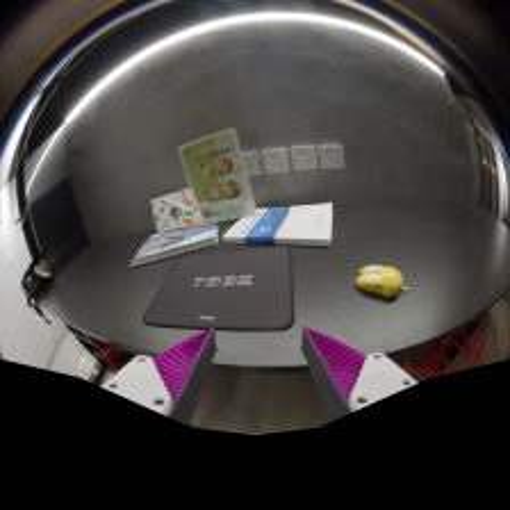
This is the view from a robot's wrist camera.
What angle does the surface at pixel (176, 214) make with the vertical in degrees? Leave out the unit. 17
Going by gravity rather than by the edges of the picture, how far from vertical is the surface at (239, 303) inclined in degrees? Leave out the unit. 89
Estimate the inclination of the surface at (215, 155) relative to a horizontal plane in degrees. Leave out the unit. 90
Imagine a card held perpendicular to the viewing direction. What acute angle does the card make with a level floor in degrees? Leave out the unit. 59
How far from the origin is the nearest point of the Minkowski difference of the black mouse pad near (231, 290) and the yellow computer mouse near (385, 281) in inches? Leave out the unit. 4.5
